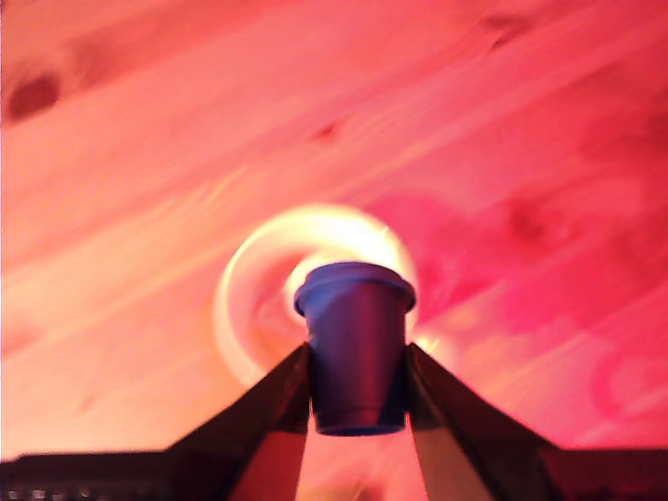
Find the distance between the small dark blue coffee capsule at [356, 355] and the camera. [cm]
11.4
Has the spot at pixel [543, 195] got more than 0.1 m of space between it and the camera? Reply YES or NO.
YES.
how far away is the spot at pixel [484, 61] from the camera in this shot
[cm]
31.6
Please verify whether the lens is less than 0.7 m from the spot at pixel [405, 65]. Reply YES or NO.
YES.
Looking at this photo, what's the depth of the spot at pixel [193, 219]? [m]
0.290
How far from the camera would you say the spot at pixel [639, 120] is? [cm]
30.6
